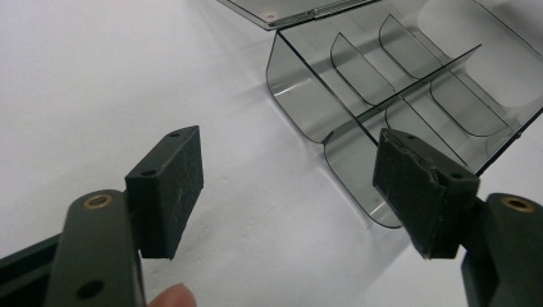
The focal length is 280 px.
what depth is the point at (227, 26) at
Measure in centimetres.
20.7 centimetres.
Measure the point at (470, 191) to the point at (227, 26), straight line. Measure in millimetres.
191 millimetres.
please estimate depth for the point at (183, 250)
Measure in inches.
5.2 inches.
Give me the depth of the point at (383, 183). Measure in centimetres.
10.2 centimetres.
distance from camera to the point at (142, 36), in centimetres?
18.5 centimetres.
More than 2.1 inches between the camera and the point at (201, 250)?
Yes.
